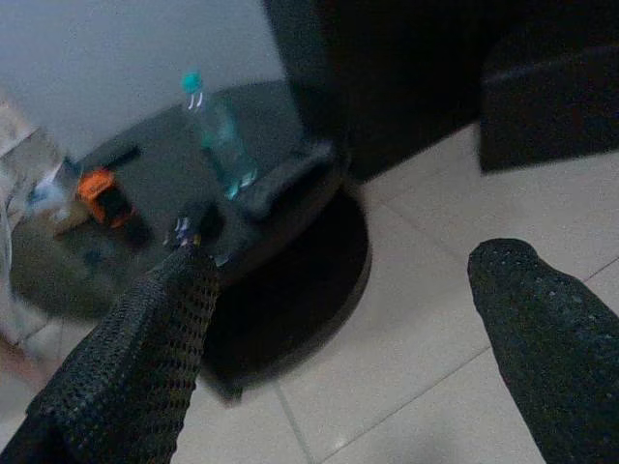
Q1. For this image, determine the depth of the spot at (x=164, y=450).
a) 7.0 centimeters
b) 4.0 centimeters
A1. a) 7.0 centimeters

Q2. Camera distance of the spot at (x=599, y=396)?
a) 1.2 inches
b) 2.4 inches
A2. b) 2.4 inches

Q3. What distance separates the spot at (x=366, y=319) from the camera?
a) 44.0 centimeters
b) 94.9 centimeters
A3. b) 94.9 centimeters

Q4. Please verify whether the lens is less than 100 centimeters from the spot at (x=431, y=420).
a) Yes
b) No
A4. a) Yes

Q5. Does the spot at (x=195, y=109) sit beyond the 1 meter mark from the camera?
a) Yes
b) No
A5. b) No

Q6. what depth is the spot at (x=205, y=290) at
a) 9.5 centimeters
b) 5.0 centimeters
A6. a) 9.5 centimeters

